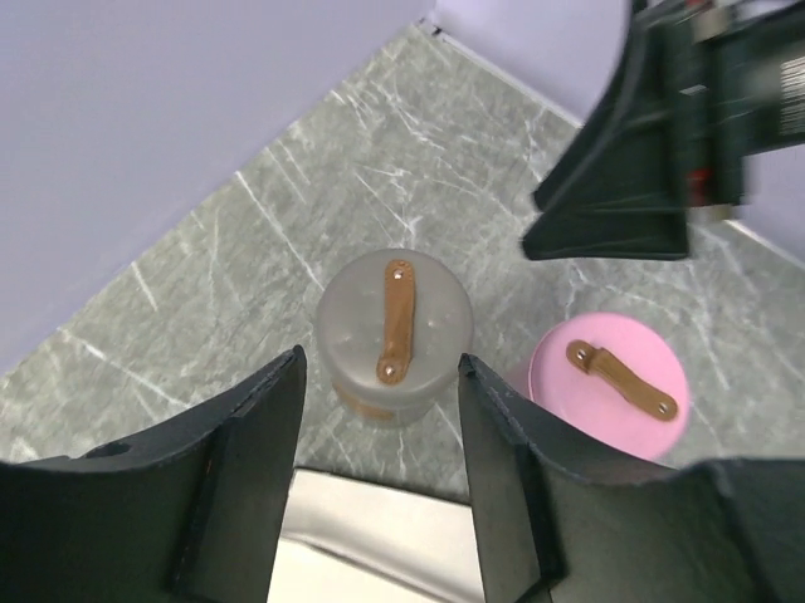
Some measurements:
<question>The brown strap at (596, 361) is on the left or the right of the end effector?</question>
<answer>Right for the brown strap at (596, 361).</answer>
<question>Camera distance of the brown strap at (596, 361)?</question>
<answer>31.9 cm from the camera.</answer>
